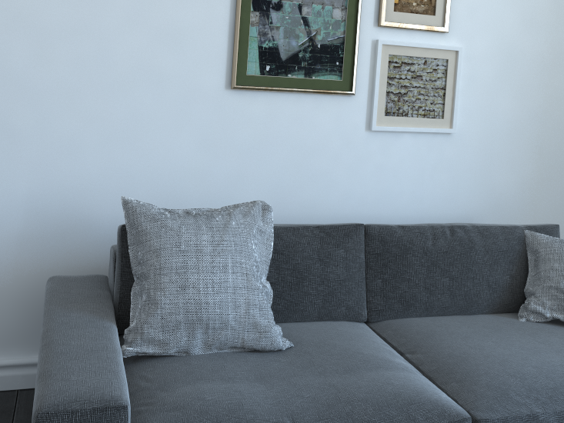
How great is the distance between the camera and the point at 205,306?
220 cm

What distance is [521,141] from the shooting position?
3274mm

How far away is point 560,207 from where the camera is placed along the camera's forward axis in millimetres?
3421

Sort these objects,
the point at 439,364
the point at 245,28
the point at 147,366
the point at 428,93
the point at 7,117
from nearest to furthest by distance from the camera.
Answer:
the point at 147,366, the point at 439,364, the point at 7,117, the point at 245,28, the point at 428,93

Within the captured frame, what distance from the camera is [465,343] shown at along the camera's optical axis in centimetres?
249

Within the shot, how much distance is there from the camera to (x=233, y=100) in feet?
9.22

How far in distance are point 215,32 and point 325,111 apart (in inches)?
23.4

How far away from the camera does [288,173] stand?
2950 millimetres

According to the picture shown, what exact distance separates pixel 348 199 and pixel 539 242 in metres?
0.82

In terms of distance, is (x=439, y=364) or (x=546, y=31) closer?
(x=439, y=364)

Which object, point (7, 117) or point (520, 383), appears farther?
point (7, 117)

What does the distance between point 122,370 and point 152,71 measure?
1257 millimetres

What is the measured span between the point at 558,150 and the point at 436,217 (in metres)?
0.74

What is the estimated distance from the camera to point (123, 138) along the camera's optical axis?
8.90ft

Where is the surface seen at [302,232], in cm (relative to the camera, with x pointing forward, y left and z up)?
(264, -8, -8)

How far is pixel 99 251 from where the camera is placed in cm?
278

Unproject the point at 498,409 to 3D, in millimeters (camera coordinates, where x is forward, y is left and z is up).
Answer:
(2075, -632, -568)

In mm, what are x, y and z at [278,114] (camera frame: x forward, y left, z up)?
(2880, 17, 415)

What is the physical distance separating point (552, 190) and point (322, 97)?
133 cm

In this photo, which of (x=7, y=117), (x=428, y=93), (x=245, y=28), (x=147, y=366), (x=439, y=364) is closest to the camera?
(x=147, y=366)

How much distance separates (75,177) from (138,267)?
634 millimetres

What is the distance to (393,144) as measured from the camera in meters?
3.07

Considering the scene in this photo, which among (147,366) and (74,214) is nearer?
(147,366)
